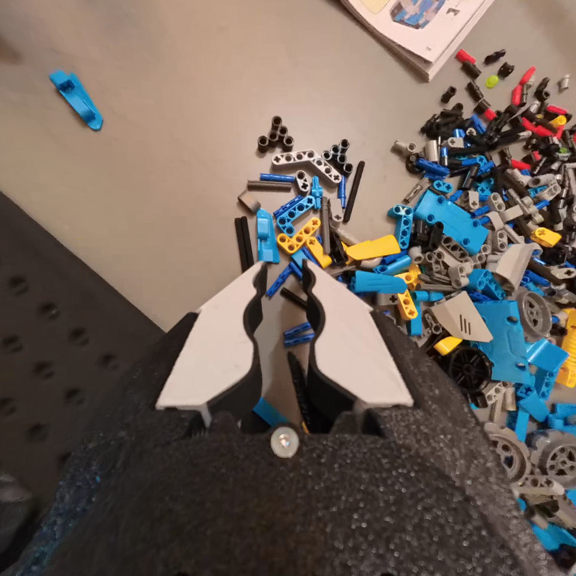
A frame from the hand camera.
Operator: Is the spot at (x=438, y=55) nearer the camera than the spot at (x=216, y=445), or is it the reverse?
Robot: The spot at (x=216, y=445).
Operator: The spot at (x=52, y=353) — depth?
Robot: ~133 mm.
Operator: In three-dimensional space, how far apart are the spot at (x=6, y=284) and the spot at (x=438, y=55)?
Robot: ~324 mm.
